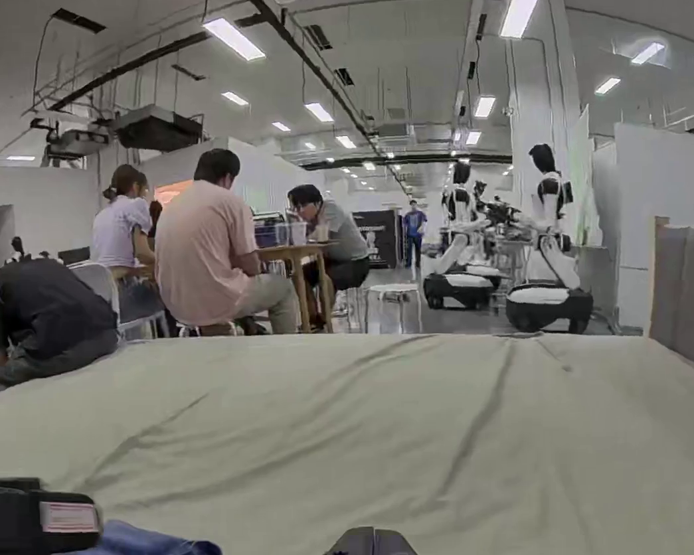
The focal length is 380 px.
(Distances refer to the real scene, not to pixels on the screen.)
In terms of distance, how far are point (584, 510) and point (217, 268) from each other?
1577 millimetres

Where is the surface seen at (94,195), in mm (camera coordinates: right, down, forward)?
(-5107, -1933, 6678)

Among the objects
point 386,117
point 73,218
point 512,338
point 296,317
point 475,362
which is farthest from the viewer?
point 386,117

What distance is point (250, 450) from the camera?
0.478m

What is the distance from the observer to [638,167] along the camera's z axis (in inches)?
93.30

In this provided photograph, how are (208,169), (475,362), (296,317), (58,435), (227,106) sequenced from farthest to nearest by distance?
1. (227,106)
2. (296,317)
3. (208,169)
4. (475,362)
5. (58,435)

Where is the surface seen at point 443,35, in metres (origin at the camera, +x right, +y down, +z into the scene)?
(1.563, -4.449, 5.908)

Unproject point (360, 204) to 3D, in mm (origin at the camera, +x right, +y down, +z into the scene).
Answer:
(283, -1598, 8170)

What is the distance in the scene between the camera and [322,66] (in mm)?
6274

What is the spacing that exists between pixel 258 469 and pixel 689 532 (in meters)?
0.518

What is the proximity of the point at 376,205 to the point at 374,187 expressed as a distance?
45.2 centimetres

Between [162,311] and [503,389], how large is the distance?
187.0 centimetres

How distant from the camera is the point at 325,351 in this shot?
935 mm

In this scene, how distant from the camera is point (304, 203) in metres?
2.717

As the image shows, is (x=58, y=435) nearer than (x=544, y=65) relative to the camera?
Yes

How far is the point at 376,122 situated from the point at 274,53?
301.7 centimetres

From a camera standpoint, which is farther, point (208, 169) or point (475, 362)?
point (208, 169)

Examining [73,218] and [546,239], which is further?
[73,218]

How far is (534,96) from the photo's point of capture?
5.144 metres

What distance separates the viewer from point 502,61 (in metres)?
5.714

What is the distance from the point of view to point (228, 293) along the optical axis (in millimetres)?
1628

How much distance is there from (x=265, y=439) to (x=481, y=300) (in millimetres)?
3509

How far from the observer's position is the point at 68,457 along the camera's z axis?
0.451 m
